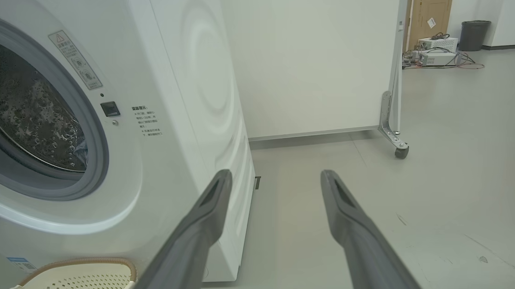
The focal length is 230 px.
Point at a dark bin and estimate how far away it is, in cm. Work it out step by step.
Pixel: (474, 28)
Endpoints: (460, 33), (484, 37)
Apparent size = sqrt((484 - 460)^2 + (37 - 33)^2) = 24 px
True size ≈ 27.5 cm
Depth = focal length * true size / apparent size = 230 * 27.5 / 24 = 263.5 cm
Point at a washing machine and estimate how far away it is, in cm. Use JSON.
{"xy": [108, 125], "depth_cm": 34.8}
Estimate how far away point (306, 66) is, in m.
0.871
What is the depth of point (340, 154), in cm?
100.5
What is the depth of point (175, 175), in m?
0.373
